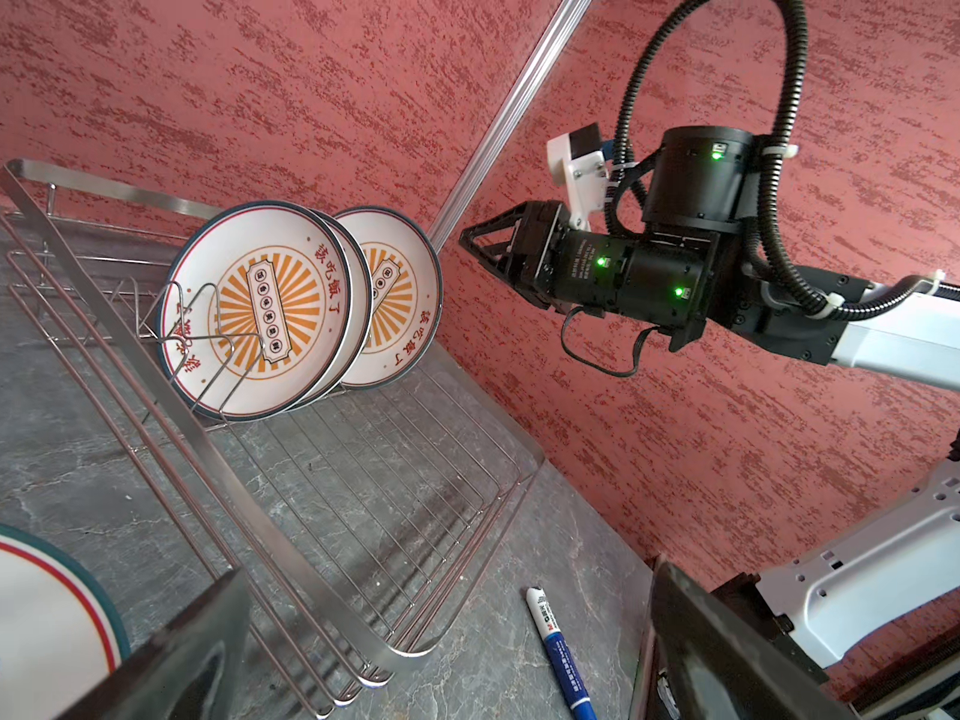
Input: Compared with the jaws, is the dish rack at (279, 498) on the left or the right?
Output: left
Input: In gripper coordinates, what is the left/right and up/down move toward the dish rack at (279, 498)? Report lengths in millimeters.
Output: 140 to the left, then 162 down
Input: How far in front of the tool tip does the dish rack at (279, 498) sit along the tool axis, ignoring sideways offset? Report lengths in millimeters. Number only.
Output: 193
